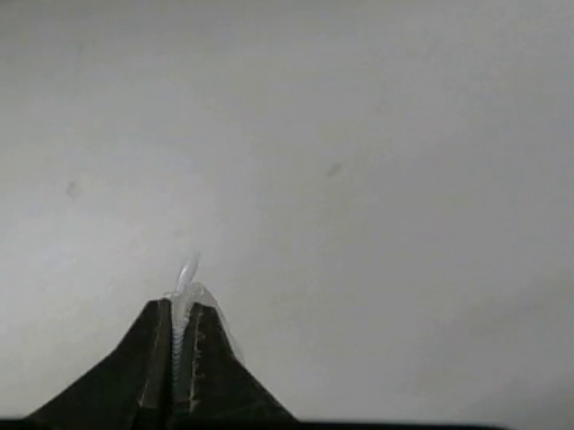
> ok so the surface at (333, 266) and the surface at (33, 299), which one is further away from the camera in this shot
surface at (333, 266)
> Depth reading at the surface at (565, 371), in cm? Digits only.
51.1
> Work out how far the surface at (190, 222) is from the camera's viewpoint. In cm, please. Digits only.
45.3
> Does the gap between the lens and the surface at (152, 19) exceed 100 cm?
Nope
> Quick one: the surface at (186, 249) nearer the lens than the surface at (559, 332)?
Yep
